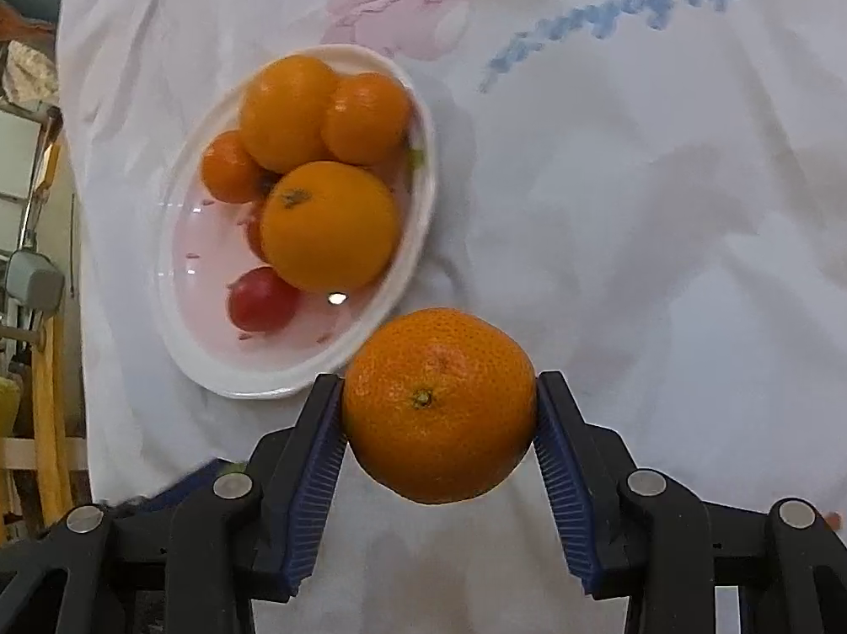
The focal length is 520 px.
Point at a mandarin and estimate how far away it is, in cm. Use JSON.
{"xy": [440, 405], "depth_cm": 10.0}
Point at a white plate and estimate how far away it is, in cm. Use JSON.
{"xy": [170, 285], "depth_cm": 28.7}
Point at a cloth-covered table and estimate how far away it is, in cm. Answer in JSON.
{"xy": [714, 218], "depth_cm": 16.9}
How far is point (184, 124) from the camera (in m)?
0.34
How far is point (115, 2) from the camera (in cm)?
40.8
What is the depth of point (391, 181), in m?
0.24
